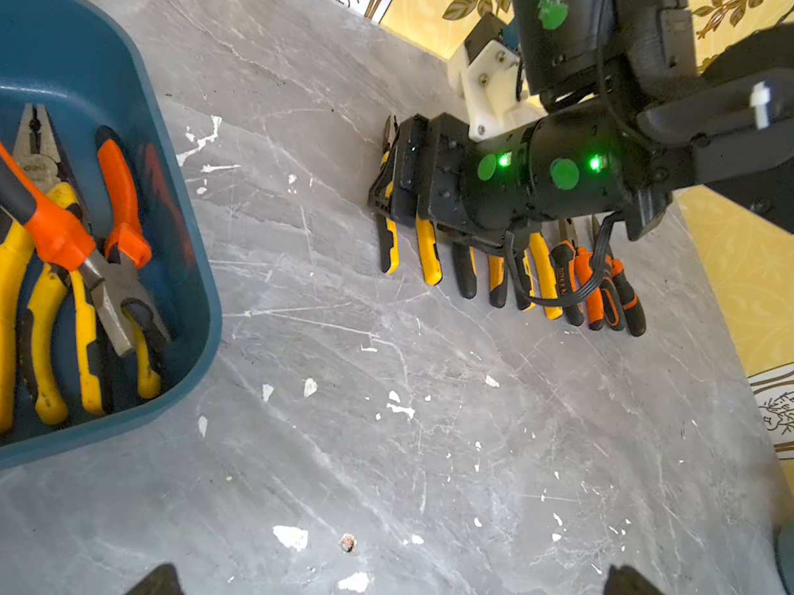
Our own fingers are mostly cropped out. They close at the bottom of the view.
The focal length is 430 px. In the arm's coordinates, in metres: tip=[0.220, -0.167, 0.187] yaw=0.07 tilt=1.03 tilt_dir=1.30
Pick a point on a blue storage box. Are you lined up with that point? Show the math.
Blue storage box: pixel (87, 57)
Going straight down, the gripper lands at: (229, 583)
Error right in the picture ≈ -0.136 m
Error up in the picture ≈ 0.271 m
Picture right, in the arm's axes = (cos(yaw), sin(yaw)) = (cos(0.07), sin(0.07)) = (0.998, 0.070)
Picture up, in the arm's axes = (-sin(yaw), cos(yaw)) = (-0.070, 0.998)
Move = error right × picture right + error up × picture up = -0.136 × (0.998, 0.070) + 0.271 × (-0.070, 0.998) = (-0.155, 0.261) m
Target = tip + move = (0.220, -0.167) + (-0.155, 0.261) = (0.065, 0.094) m
Length of the move = √((-0.155)² + 0.261²) = 0.304 m
Lined up (within 0.02 m)? 0.304 ≥ 0.02, so no
